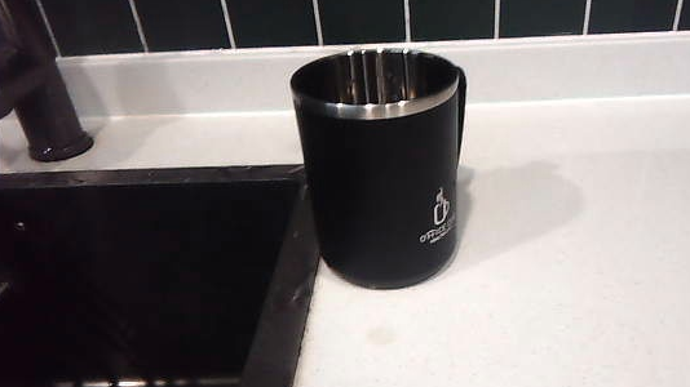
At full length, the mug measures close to thirteen centimetres.
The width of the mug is eight centimetres.
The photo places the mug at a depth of twenty-six centimetres.
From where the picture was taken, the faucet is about forty-four centimetres away.
